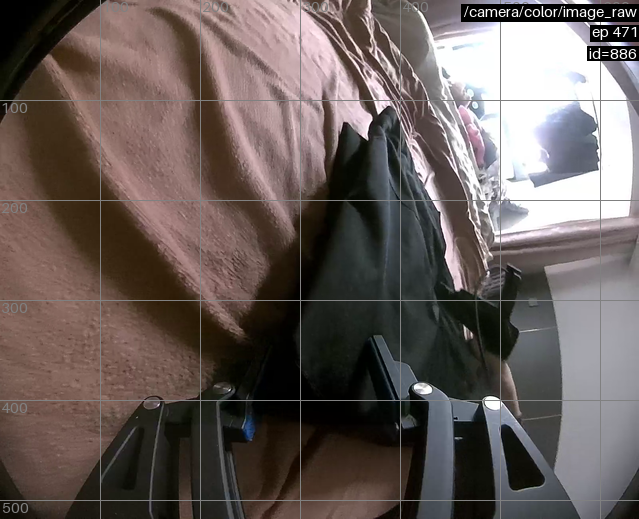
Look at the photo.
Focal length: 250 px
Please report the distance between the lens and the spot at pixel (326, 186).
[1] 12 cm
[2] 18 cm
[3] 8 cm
[2] 18 cm
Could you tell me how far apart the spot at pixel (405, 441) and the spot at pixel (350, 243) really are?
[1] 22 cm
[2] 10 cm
[2] 10 cm
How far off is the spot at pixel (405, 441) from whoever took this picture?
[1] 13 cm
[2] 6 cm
[2] 6 cm
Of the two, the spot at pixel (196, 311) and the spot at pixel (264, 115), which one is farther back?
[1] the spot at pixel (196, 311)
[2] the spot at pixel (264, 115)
[2] the spot at pixel (264, 115)
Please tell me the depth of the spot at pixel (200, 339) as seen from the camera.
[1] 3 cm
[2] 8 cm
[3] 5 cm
[2] 8 cm
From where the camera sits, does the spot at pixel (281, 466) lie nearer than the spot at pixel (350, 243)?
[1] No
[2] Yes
[2] Yes
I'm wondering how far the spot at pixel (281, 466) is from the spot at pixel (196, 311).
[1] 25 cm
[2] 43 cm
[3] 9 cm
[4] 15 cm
[3] 9 cm
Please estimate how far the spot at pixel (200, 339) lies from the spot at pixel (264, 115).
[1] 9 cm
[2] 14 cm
[2] 14 cm
